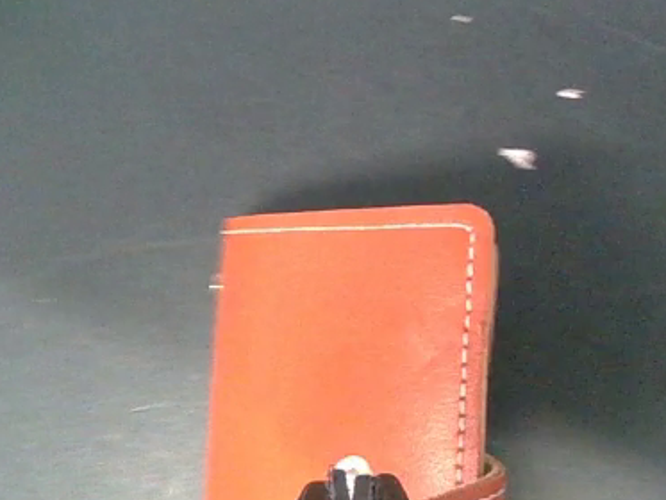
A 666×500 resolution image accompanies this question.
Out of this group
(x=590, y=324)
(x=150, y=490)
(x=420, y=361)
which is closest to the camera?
(x=420, y=361)

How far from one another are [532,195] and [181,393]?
4.11 inches

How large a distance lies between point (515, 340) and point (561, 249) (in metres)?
0.023

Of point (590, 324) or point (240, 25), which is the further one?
point (240, 25)

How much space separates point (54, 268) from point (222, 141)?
0.064 meters

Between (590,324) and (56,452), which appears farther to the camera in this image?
(56,452)

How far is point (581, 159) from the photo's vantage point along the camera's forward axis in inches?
6.25

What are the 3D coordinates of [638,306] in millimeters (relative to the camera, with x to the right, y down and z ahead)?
(67, 12, 152)

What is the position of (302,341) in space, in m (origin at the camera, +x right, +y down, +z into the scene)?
(-0.006, 0.019, 0.141)

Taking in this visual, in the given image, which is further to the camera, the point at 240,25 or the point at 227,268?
the point at 240,25

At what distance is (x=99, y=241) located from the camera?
200 mm

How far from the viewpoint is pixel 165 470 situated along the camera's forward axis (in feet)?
0.615

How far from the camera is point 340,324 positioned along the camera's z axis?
0.135 metres

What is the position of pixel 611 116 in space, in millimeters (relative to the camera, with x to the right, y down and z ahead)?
(62, -30, 157)

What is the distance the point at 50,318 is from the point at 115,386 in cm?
3.0

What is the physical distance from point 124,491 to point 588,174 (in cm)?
14.7

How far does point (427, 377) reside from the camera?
0.123m

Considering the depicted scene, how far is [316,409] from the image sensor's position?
13.6 centimetres

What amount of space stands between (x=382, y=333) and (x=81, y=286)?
0.360ft

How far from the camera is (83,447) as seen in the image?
0.197 m

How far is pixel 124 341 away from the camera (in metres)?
0.195

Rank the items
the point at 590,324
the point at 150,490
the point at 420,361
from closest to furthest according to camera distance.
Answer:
the point at 420,361 → the point at 590,324 → the point at 150,490

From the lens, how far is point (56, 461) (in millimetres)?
199
